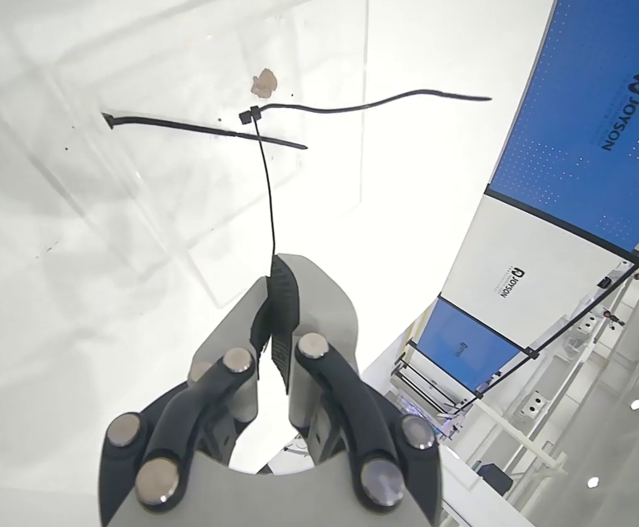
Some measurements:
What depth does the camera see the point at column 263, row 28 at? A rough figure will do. 13 cm
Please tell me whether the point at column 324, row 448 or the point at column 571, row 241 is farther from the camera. the point at column 571, row 241
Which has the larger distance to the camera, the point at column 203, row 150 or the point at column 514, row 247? the point at column 514, row 247
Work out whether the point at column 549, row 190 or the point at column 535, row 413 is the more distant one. the point at column 535, row 413
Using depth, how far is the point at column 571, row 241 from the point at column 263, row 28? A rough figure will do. 280 cm
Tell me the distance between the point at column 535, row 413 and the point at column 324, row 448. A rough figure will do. 598 cm
